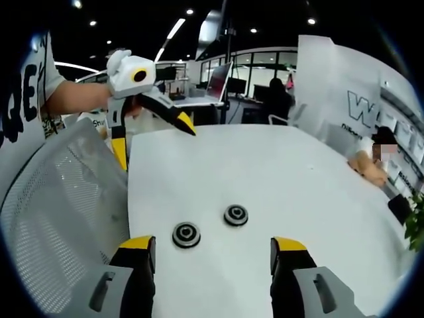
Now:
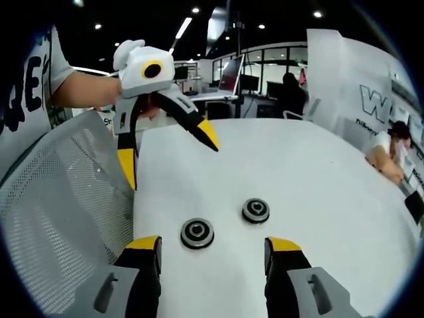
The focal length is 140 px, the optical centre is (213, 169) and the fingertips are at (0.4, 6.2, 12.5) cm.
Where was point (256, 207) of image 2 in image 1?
[236, 212]
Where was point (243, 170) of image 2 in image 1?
[226, 176]
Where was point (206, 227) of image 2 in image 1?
[193, 230]
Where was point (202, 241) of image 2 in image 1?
[190, 241]
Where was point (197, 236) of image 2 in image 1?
[186, 237]
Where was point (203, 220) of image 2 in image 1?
[191, 224]
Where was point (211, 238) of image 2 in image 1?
[198, 239]
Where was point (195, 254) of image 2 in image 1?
[185, 253]
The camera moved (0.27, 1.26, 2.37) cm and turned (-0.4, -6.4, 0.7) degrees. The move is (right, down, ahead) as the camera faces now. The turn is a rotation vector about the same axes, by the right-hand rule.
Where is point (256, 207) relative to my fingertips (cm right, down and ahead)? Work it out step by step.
In image 1: (236, 212)
Lens distortion: small
Corrected for the turn = (236, 212) rotated by (0.4, 6.4, -0.7) degrees = (253, 212)
Shift in y = 212 − 207 = 5 px, too small to triangulate
Estimated depth ≈ 19.9 cm
Right of the camera ≈ 6.5 cm
Down from the camera ≈ 5.7 cm
Offset = (right, down, depth) − fingertips = (6.5, 5.7, 19.9) − (0.4, 6.2, 12.5) = (6.1, -0.5, 7.4) cm
Would the fingertips close on that exact spot? no
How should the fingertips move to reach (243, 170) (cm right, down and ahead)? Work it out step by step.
In image 1: (226, 176)
Lens distortion: small
Corrected for the turn = (226, 176) rotated by (0.4, 6.4, -0.7) degrees = (242, 175)
Shift in y = 175 − 170 = 5 px, too small to triangulate
Estimated depth ≈ 30.9 cm
Right of the camera ≈ 6.8 cm
Down from the camera ≈ 0.4 cm
Offset = (right, down, depth) − fingertips = (6.8, 0.4, 30.9) − (0.4, 6.2, 12.5) = (6.4, -5.8, 18.4) cm
Would the fingertips close on that exact spot? no
